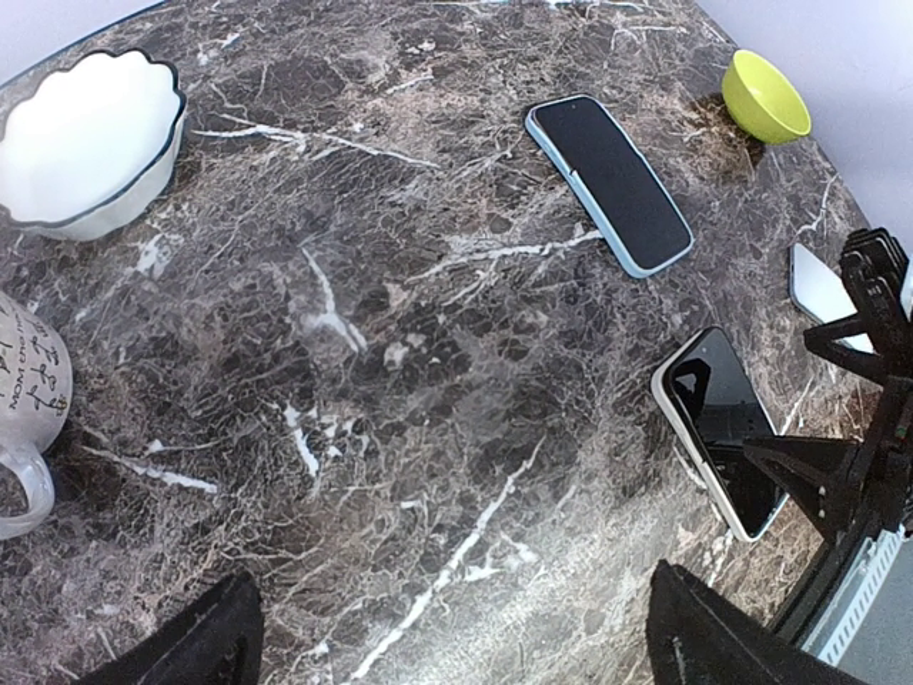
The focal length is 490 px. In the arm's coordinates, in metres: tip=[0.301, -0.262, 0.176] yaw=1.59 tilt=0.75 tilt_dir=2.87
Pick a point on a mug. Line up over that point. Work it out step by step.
Mug: at (36, 371)
Spot straight below the gripper: (377, 536)
Error right in the image ≈ -0.177 m
Error up in the image ≈ 0.066 m
Image right, in the arm's axes = (cos(yaw), sin(yaw)) = (cos(1.59), sin(1.59)) = (-0.019, 1.000)
Image up, in the arm's axes = (-sin(yaw), cos(yaw)) = (-1.000, -0.019)
Move = error right * image right + error up * image up = -0.177 * (-0.019, 1.000) + 0.066 * (-1.000, -0.019) = (-0.063, -0.178) m
Target = tip + move = (0.301, -0.262) + (-0.063, -0.178) = (0.238, -0.440) m
Distance to move = sqrt((-0.063)^2 + (-0.178)^2) = 0.189 m
Already lined up (within 0.02 m)? 0.189 >= 0.02, so no
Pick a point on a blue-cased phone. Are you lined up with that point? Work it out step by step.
Blue-cased phone: at (632, 210)
Spot straight below the gripper: (377, 536)
Error right in the image ≈ 0.175 m
Error up in the image ≈ 0.211 m
Image right, in the arm's axes = (cos(yaw), sin(yaw)) = (cos(1.59), sin(1.59)) = (-0.019, 1.000)
Image up, in the arm's axes = (-sin(yaw), cos(yaw)) = (-1.000, -0.019)
Move = error right * image right + error up * image up = 0.175 * (-0.019, 1.000) + 0.211 * (-1.000, -0.019) = (-0.214, 0.171) m
Target = tip + move = (0.301, -0.262) + (-0.214, 0.171) = (0.087, -0.091) m
Distance to move = sqrt((-0.214)^2 + 0.171^2) = 0.274 m
Lined up (within 0.02 m)? 0.274 >= 0.02, so no
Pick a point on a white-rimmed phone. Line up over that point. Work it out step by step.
White-rimmed phone: at (705, 396)
Spot straight below the gripper: (377, 536)
Error right in the image ≈ 0.214 m
Error up in the image ≈ 0.076 m
Image right, in the arm's axes = (cos(yaw), sin(yaw)) = (cos(1.59), sin(1.59)) = (-0.019, 1.000)
Image up, in the arm's axes = (-sin(yaw), cos(yaw)) = (-1.000, -0.019)
Move = error right * image right + error up * image up = 0.214 * (-0.019, 1.000) + 0.076 * (-1.000, -0.019) = (-0.080, 0.213) m
Target = tip + move = (0.301, -0.262) + (-0.080, 0.213) = (0.221, -0.049) m
Distance to move = sqrt((-0.080)^2 + 0.213^2) = 0.228 m
Already lined up (within 0.02 m)? 0.228 >= 0.02, so no
